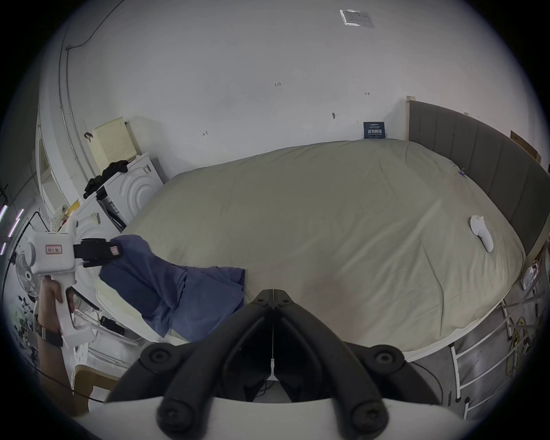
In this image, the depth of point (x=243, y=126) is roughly 1059 mm.
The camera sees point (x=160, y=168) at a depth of 1347 mm.
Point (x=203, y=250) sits 467 mm from the camera.
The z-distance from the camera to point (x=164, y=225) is 652 mm.
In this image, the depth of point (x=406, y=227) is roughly 349 mm.
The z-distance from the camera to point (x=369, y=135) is 976 mm.
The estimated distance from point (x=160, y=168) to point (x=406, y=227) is 1902 mm.
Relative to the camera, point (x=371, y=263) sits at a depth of 312 mm.
